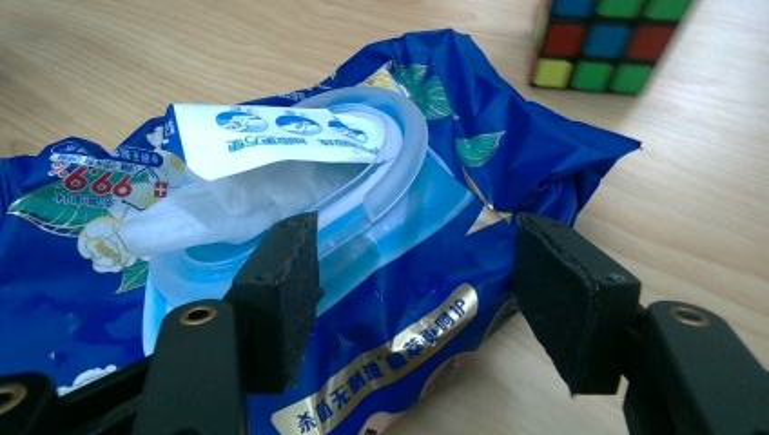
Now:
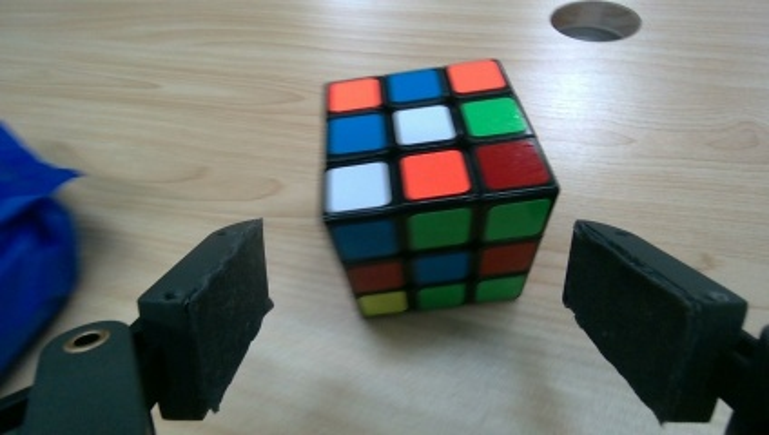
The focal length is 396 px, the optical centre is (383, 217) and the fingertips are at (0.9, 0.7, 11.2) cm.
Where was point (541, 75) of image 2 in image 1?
out of view
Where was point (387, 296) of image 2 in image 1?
[558, 64]
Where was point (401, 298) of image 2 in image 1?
[566, 70]
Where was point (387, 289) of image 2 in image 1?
[562, 55]
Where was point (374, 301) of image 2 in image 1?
[548, 68]
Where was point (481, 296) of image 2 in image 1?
[616, 84]
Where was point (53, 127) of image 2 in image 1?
out of view
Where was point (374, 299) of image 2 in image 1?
[549, 66]
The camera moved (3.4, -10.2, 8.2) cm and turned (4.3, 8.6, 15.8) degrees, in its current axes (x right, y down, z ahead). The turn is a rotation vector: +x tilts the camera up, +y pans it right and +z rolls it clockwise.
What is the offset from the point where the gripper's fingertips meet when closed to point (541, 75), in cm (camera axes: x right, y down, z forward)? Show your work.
Match in image 1: out of view, so can't triangulate
Depth ≈ 20.6 cm
Right of the camera = (x - centre x) · depth / focal length = (541 - 383) · 20.6 / 396 = 8.2 cm
Down from the camera = (y - centre y) · depth / focal length = (75 - 217) · 20.6 / 396 = -7.4 cm
From the fingertips = (right, down, depth) - fingertips = (8.2, -7.4, 20.6) - (0.9, 0.7, 11.2) = (7.3, -8.1, 9.4) cm
Between the fingers? no
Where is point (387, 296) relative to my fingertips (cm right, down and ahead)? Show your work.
Match in image 1: (558, 64)
Lens distortion: small
With the camera's turn undone = (558, 64) rotated by (-4.3, -8.6, -15.8) degrees = (448, 72)
Disparity in y = 72 - 296 = -224 px
Pixels from centre = 72 - 217 = -145 px
Depth = (focal length · move down - pixels from centre · move ahead) / disparity = (396 · (-10.2) - (-145) · 8.2) / (-224) = (-4039.2 - (-1189)) / (-224) = -2850.2 / (-224) = 12.7 cm
Right of the camera = (x - centre x) · depth / focal length = (387 - 383) · 12.7 / 396 = 0.1 cm
Down from the camera = (y - centre y) · depth / focal length = (296 - 217) · 12.7 / 396 = 2.5 cm
From the fingertips = (right, down, depth) - fingertips = (0.1, 2.5, 12.7) - (0.9, 0.7, 11.2) = (-0.8, 1.8, 1.5) cm
Between the fingers? no
